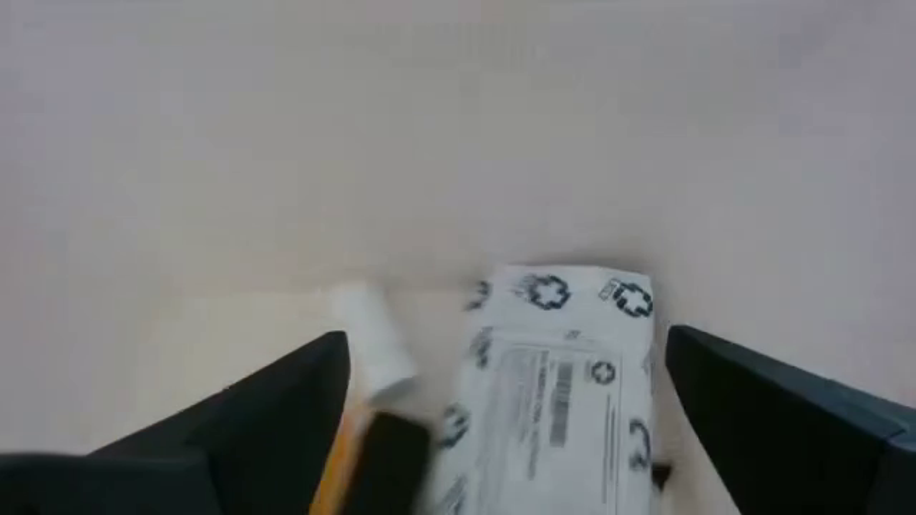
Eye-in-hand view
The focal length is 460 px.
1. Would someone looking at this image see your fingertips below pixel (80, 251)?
Yep.
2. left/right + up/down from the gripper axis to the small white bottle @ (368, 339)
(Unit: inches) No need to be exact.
Go 3 in to the left and 5 in down.
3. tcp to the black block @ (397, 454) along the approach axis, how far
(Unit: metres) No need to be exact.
0.14 m or so.
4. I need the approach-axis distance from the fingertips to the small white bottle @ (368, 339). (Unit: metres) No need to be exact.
Around 0.20 m to go.
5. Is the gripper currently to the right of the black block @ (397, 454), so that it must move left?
yep
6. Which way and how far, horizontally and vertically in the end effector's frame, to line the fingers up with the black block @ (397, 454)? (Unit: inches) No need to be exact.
Aligning the claw with the black block @ (397, 454) in the gripper's frame takes 2 in to the left and 6 in down.
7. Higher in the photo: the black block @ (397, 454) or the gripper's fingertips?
In the photo, the gripper's fingertips appear higher than the black block @ (397, 454).
